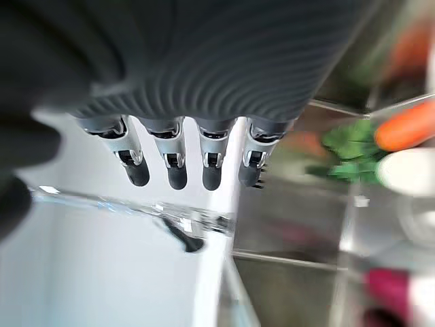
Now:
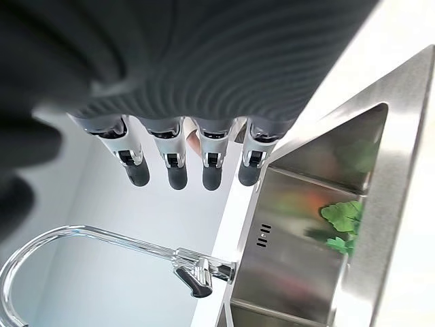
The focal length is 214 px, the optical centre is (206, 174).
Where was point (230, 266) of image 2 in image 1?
[227, 217]
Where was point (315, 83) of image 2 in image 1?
on the gripper
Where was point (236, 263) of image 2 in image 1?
[233, 214]
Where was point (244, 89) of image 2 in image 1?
on the gripper
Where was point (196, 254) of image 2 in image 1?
[186, 212]
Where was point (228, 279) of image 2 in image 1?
[226, 231]
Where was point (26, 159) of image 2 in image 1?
on the gripper
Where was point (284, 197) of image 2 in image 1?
hidden
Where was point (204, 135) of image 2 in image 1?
on the gripper
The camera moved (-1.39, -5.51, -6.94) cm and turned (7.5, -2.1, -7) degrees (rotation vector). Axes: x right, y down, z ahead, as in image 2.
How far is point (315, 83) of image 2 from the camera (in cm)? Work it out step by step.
Match in image 1: it moves with the camera, so can't triangulate
Depth by eye ~ 6.7 cm
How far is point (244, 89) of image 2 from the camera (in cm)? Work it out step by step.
Match in image 1: it moves with the camera, so can't triangulate
Depth by eye ~ 6.8 cm
